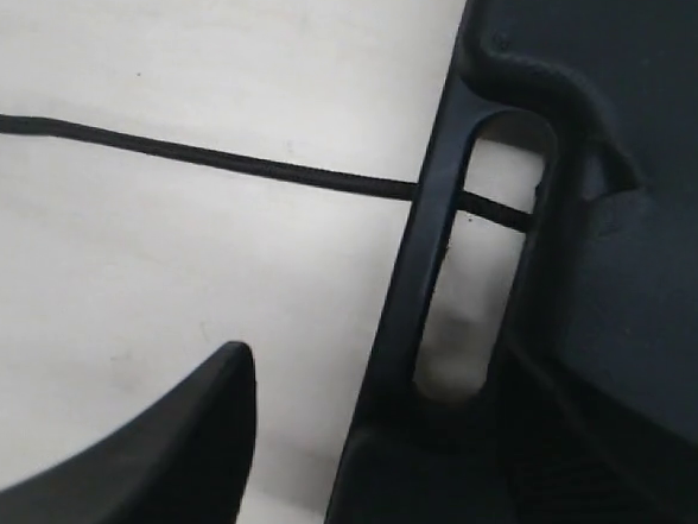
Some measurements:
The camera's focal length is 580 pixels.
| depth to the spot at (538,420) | 9 centimetres |
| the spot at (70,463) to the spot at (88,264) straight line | 17 centimetres |
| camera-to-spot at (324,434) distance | 22 centimetres |
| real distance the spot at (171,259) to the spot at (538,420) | 17 centimetres |
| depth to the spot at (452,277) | 21 centimetres |
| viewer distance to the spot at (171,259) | 23 centimetres |
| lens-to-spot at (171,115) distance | 23 centimetres |
